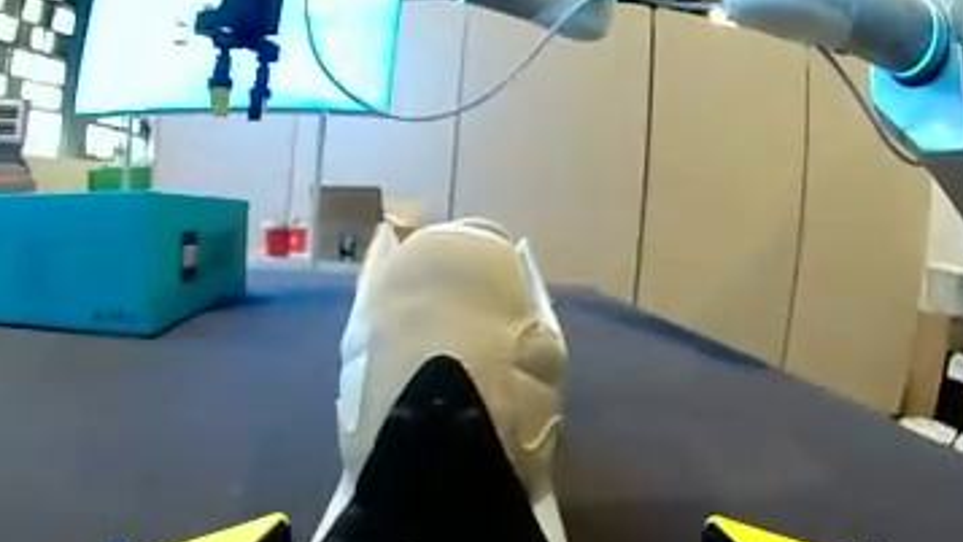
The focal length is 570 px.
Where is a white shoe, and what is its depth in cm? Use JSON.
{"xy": [438, 532], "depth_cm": 16.3}
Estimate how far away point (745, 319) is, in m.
2.435
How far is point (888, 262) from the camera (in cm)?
239.6
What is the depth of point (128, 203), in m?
0.448
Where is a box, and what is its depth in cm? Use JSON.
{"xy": [79, 262], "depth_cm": 44.8}
